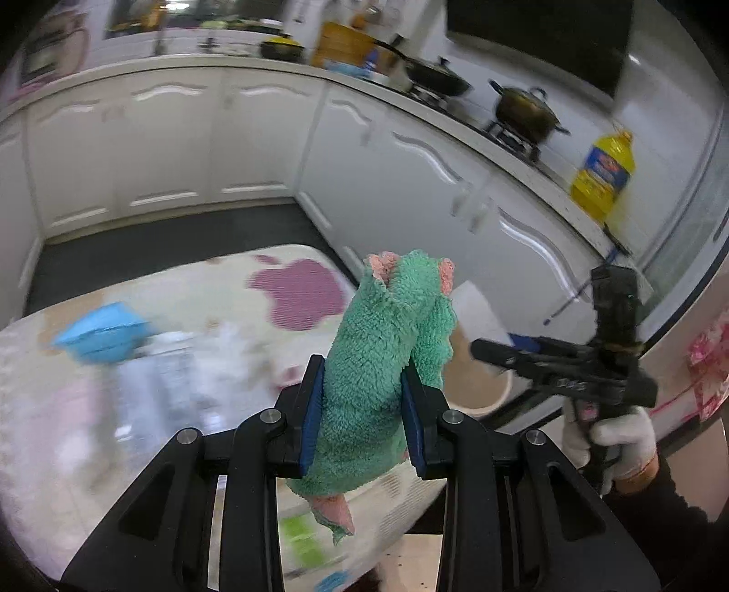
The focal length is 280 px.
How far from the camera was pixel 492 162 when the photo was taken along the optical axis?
0.577m

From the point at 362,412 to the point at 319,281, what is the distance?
0.312 metres

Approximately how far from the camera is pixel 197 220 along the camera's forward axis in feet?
3.732

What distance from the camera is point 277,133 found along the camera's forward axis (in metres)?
1.074

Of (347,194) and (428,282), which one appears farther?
(347,194)

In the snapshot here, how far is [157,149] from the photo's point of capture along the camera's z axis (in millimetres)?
802

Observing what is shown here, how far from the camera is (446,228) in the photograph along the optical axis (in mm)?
743

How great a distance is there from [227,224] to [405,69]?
3.466 feet

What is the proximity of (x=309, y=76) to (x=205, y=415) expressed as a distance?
128.6 cm

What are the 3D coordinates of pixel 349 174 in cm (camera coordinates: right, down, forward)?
(-3.8, -48.7, 102.4)

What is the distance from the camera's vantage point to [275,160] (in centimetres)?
118.9

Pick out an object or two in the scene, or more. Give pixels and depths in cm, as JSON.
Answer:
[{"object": "patterned cloth", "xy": [192, 291], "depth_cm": 31.0}, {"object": "green fluffy cloth", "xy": [387, 355], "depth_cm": 10.1}]

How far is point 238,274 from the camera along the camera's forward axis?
0.353 meters

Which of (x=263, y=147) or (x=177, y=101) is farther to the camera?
(x=263, y=147)

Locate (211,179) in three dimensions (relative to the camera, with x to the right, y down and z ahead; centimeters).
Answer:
(-67.6, -54.7, 107.4)

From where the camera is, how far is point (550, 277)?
1.745 ft

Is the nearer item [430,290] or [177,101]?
[430,290]

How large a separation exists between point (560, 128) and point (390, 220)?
72.2 cm
